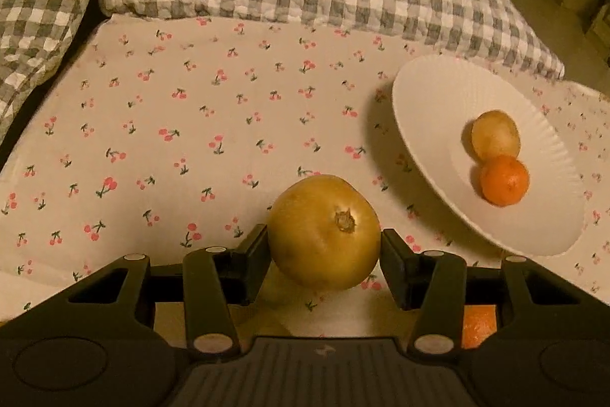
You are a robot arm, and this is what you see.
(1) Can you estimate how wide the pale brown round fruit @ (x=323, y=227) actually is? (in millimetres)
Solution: 44 millimetres
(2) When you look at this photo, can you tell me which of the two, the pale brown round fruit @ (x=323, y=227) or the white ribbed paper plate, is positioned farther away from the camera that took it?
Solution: the white ribbed paper plate
